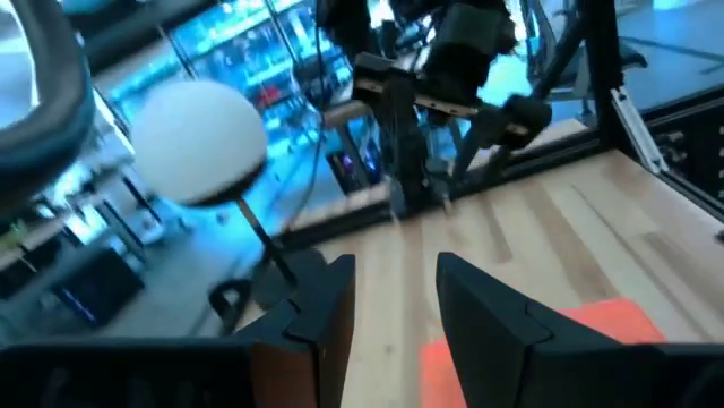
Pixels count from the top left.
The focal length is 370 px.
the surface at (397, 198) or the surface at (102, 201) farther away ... the surface at (102, 201)
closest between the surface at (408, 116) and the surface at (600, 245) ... the surface at (408, 116)
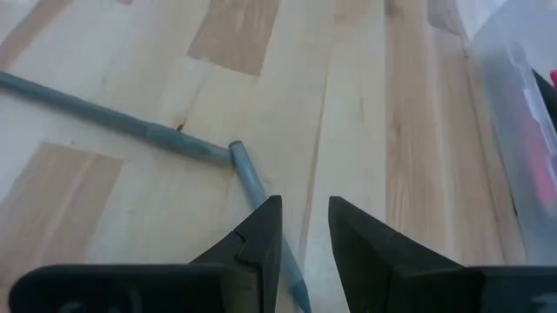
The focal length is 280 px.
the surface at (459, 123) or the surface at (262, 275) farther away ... the surface at (459, 123)
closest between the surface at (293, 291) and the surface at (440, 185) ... the surface at (293, 291)
